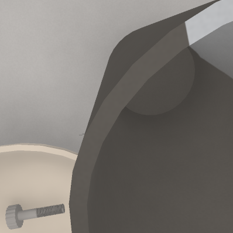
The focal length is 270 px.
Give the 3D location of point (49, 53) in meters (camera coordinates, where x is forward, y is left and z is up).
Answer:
(0.143, 0.036, 0.034)

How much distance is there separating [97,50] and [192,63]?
51 millimetres

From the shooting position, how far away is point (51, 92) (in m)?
0.15

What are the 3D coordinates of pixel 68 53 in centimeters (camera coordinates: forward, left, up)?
(14.4, 2.6, 3.4)

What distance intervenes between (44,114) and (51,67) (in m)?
0.03

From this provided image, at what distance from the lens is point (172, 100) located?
154mm

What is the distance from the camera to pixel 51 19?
13.8 cm

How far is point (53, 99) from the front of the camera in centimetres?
15.2

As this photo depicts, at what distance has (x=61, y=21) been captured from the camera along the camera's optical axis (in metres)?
0.14

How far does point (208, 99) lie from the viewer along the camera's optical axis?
0.439 ft

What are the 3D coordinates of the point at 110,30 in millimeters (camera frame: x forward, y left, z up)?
(142, 3, 45)

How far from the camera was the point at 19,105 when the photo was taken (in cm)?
15.2

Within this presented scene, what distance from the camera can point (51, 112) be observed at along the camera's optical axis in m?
0.15

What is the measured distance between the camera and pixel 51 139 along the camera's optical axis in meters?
0.16
